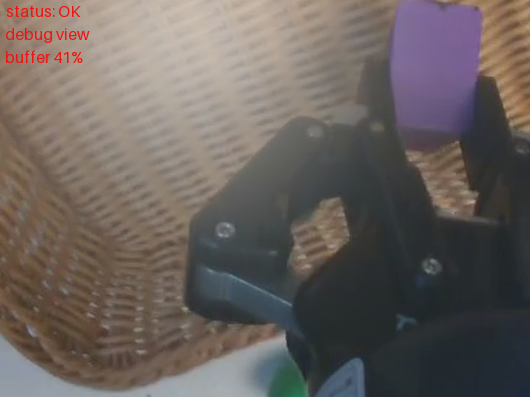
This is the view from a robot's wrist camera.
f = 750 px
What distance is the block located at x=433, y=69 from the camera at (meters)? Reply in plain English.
The camera is 0.214 m from the block located at x=433, y=69.

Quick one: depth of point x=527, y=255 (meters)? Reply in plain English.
Estimated at 0.136 m.

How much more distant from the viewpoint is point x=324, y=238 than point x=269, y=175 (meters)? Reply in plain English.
Point x=324, y=238 sits 0.144 m further back.

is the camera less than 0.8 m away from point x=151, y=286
yes

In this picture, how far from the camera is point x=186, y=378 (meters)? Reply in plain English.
I'd estimate 0.419 m.

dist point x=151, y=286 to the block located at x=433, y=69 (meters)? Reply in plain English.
I'd say 0.187 m.

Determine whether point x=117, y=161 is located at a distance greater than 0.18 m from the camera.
yes

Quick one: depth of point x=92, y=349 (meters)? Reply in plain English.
Somewhere near 0.329 m.

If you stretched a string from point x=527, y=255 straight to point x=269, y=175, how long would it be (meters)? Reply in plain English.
My estimate is 0.064 m.

